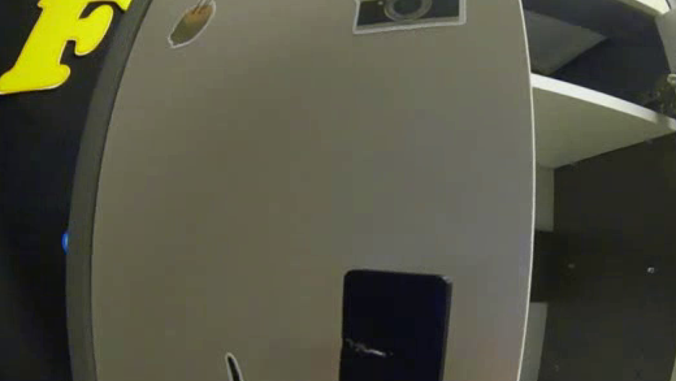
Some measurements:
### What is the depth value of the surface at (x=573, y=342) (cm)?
Roughly 46 centimeters.

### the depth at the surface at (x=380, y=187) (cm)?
Roughly 16 centimeters.

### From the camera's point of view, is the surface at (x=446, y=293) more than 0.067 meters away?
Yes.

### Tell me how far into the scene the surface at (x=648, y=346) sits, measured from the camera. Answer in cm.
Roughly 32 centimeters.

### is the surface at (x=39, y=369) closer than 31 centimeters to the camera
No.

